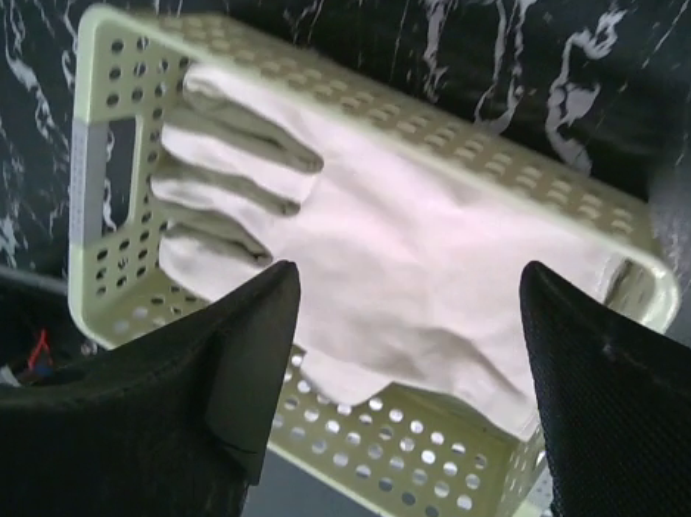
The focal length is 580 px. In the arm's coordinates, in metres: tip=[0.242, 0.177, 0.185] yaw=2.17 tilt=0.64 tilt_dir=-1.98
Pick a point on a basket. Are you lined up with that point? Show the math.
Basket: pixel (410, 455)
Going straight down, the gripper lands at: (503, 173)
Gap right in the picture: about -0.055 m
Gap up in the picture: about -0.191 m
Picture right, in the arm's axes = (cos(yaw), sin(yaw)) = (cos(2.17), sin(2.17)) = (-0.564, 0.826)
Picture up, in the arm's axes = (-sin(yaw), cos(yaw)) = (-0.826, -0.564)
Move = gap right * picture right + gap up * picture up = -0.055 * (-0.564, 0.826) + (-0.191) * (-0.826, -0.564) = (0.189, 0.062) m
New position = tip + move = (0.242, 0.177) + (0.189, 0.062) = (0.431, 0.239) m
Distance to move = sqrt(0.189^2 + 0.062^2) = 0.199 m
Lined up (within 0.02 m)? 0.199 >= 0.02, so no
